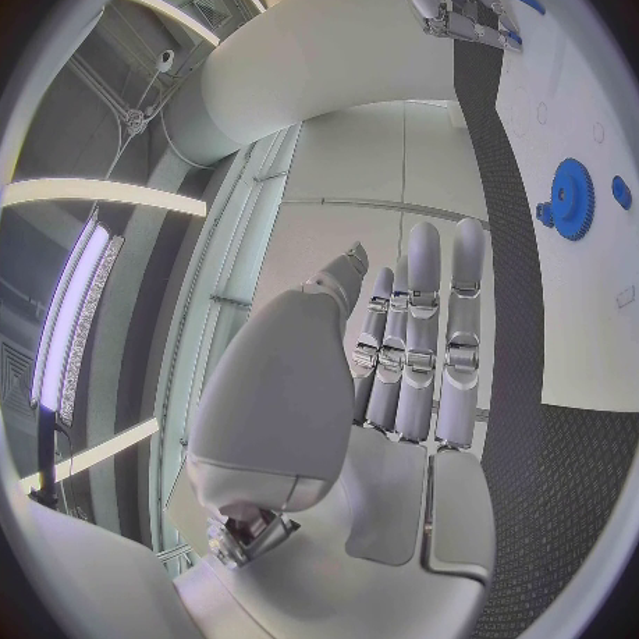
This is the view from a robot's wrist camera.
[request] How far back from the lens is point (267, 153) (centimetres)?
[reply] 216.2cm
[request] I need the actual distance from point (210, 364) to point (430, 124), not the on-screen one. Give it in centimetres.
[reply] 262.3cm
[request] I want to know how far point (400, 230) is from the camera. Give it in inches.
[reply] 40.5in
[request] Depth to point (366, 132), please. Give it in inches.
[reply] 45.8in
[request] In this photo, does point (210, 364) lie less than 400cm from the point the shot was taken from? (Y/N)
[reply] Y
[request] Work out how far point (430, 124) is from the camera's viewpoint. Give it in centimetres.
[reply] 90.0cm
